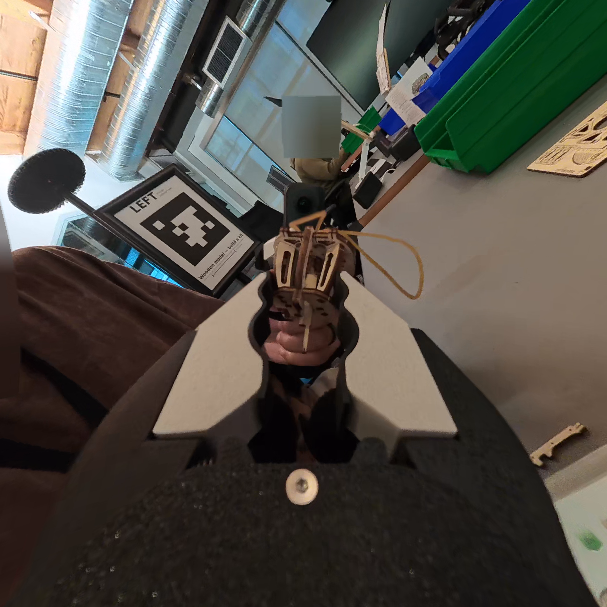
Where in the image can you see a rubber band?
[399, 258]

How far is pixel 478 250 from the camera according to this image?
0.30 m

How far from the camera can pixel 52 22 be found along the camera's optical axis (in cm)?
200.8

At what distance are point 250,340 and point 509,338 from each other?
0.693ft

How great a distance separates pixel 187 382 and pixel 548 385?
0.21m

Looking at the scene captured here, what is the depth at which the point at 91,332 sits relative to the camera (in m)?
0.30

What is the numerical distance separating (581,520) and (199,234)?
2.414 feet

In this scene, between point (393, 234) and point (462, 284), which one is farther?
point (393, 234)

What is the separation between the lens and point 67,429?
0.24 meters

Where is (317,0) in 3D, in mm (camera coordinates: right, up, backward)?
(191, 4375, -3829)

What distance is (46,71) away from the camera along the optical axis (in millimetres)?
2178

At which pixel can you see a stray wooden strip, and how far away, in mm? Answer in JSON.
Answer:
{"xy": [556, 441], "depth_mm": 143}

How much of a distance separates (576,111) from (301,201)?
1.160 ft

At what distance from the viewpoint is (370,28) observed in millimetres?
2833

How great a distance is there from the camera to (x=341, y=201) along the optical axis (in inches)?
80.52

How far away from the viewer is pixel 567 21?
0.29 metres

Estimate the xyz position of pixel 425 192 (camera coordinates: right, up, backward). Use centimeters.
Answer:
(25.2, 23.1, -55.2)

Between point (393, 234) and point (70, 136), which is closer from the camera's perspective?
point (393, 234)

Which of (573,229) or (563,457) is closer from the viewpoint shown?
(563,457)

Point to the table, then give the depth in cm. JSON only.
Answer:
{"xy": [507, 292], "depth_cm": 23.4}
